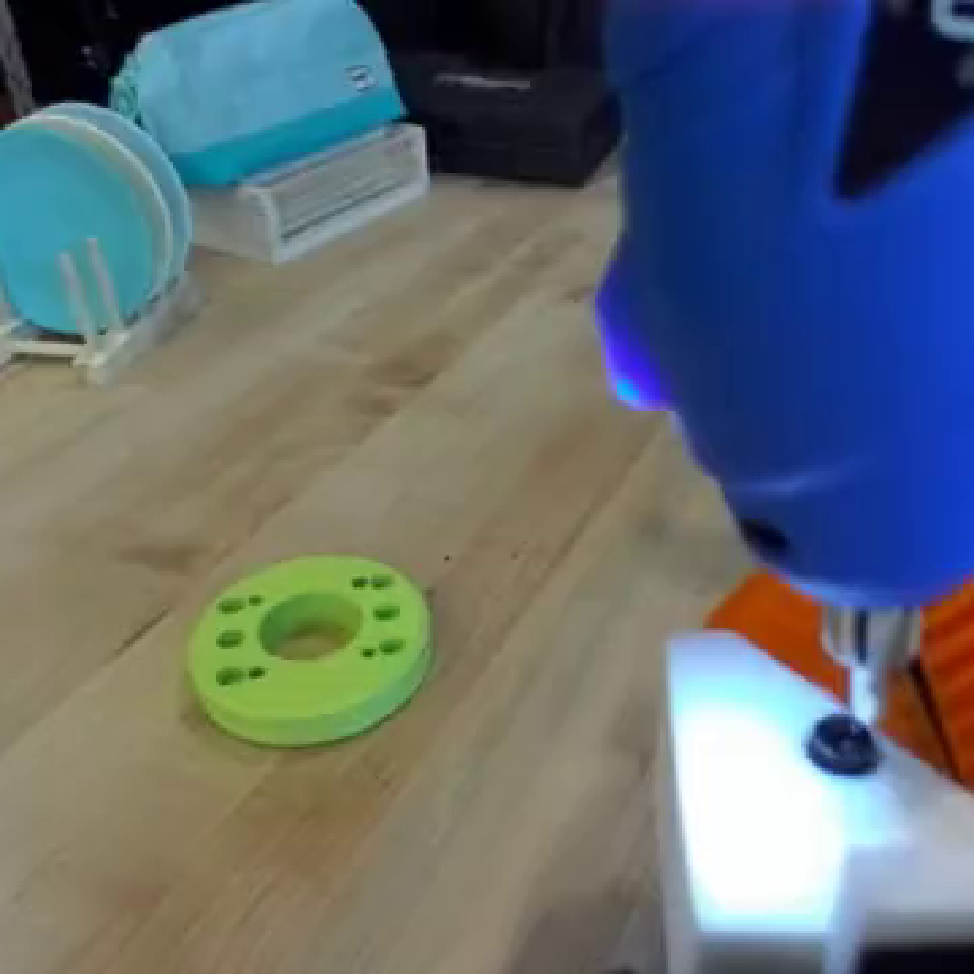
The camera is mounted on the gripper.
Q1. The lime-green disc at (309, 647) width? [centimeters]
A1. Approx. 8.9 cm

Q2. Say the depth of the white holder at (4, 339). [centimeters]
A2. Approx. 57.3 cm

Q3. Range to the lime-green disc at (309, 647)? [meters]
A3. Approx. 0.395 m

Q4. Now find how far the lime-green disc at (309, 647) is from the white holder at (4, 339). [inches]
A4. Approx. 13.1 in

